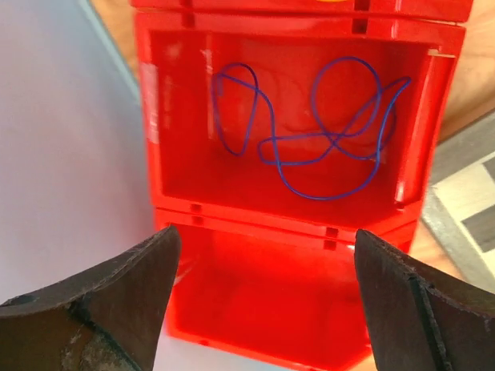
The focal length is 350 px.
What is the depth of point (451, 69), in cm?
19.7
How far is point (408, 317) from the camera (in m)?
0.09
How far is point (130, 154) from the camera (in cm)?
32.3
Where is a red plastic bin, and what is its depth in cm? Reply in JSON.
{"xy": [208, 183], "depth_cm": 25.2}
